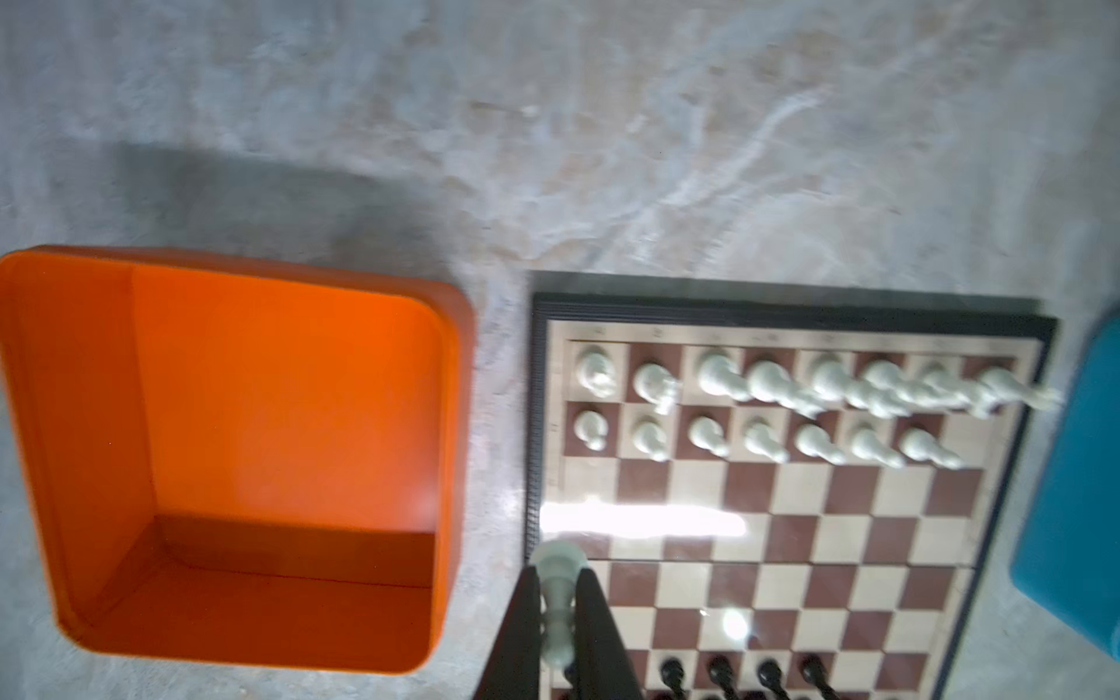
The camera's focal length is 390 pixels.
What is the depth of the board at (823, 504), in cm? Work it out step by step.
True size ≈ 28.4 cm
Endpoints: (527, 492), (997, 512)
Size in the image = √((997 − 527)² + (512 − 492)²) = 470 px
Distance from the camera = focal length × true size ÷ size in the image = 390 × 28.4 ÷ 470 = 23.6 cm
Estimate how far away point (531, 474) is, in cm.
22.4
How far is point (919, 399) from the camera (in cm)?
19.6
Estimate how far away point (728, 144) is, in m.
0.203
